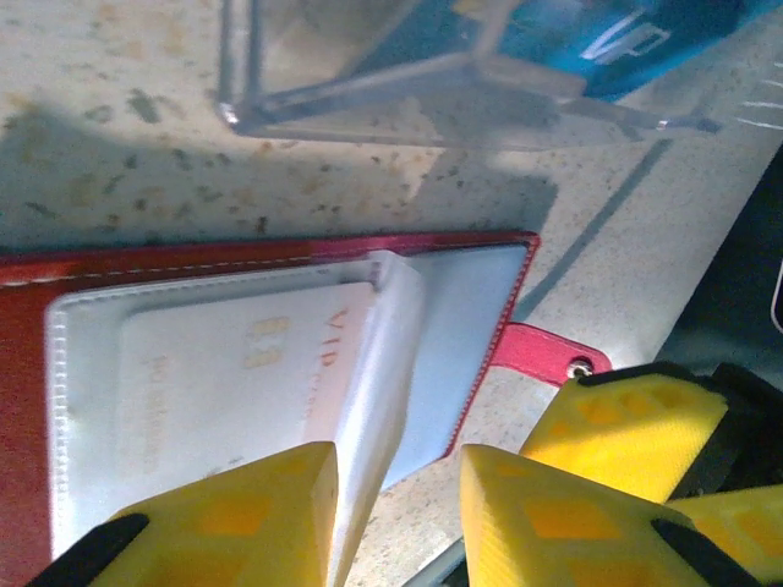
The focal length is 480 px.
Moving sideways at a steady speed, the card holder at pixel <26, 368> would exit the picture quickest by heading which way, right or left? Left.
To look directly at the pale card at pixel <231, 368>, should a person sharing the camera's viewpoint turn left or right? Left.
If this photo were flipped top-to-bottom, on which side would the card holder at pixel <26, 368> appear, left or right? Left.
